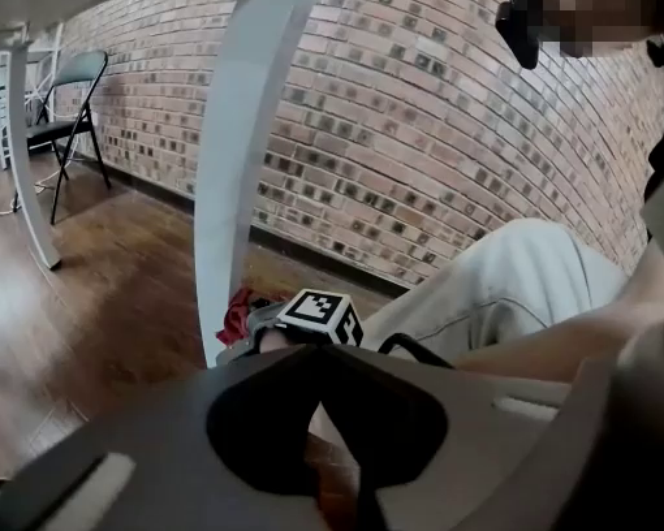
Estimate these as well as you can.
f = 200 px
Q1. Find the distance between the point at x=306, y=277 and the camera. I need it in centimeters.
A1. 81.9 cm.

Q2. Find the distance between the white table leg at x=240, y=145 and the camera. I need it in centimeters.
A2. 13.7 cm.

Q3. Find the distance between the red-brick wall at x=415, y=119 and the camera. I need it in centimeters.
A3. 51.1 cm.

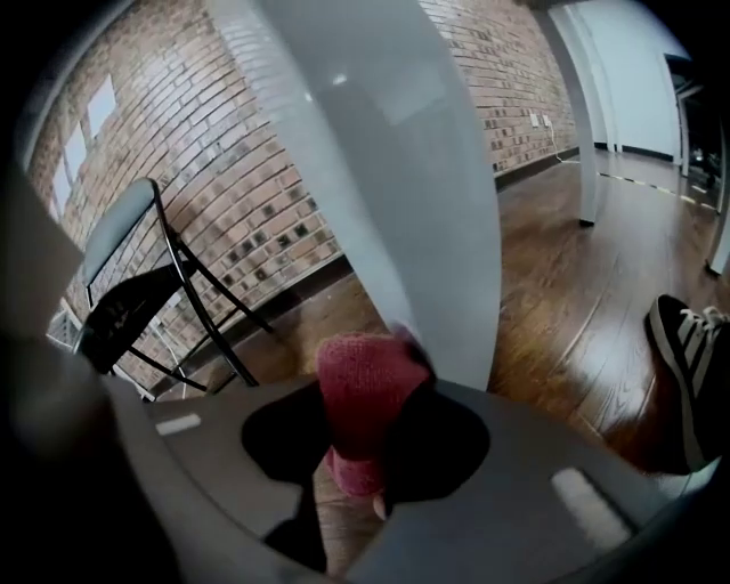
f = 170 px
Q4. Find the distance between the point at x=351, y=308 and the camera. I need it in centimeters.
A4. 54.2 cm.

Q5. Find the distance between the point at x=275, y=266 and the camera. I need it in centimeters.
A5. 64.0 cm.

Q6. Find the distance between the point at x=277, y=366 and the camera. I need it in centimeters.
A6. 47.2 cm.

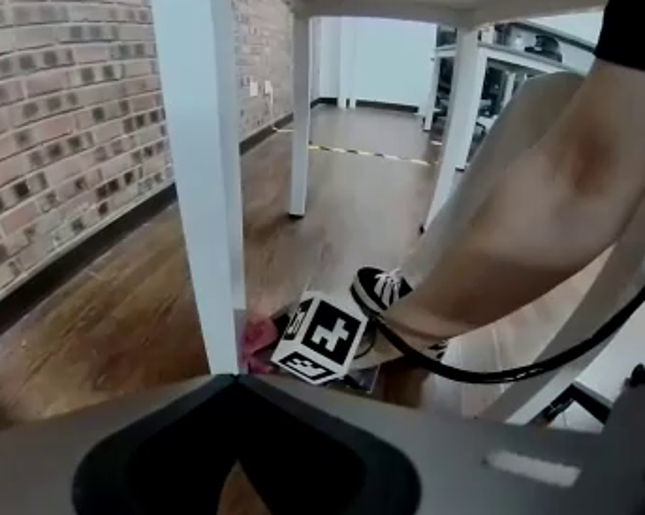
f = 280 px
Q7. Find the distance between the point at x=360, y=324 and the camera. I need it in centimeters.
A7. 31.5 cm.

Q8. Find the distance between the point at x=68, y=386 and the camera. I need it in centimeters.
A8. 41.9 cm.

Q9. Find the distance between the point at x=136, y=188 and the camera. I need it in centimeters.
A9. 85.9 cm.

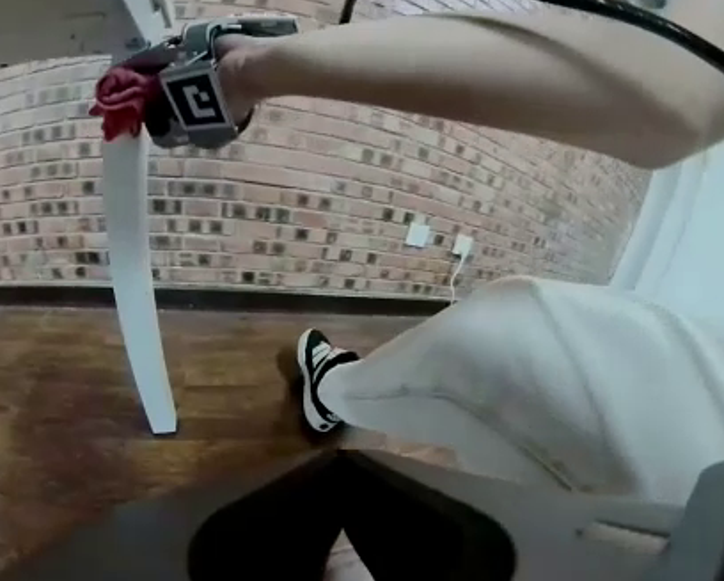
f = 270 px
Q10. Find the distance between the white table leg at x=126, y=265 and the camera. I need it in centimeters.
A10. 30.6 cm.

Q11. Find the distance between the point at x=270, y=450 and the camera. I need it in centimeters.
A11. 50.7 cm.

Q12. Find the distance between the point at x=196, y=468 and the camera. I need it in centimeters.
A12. 41.3 cm.

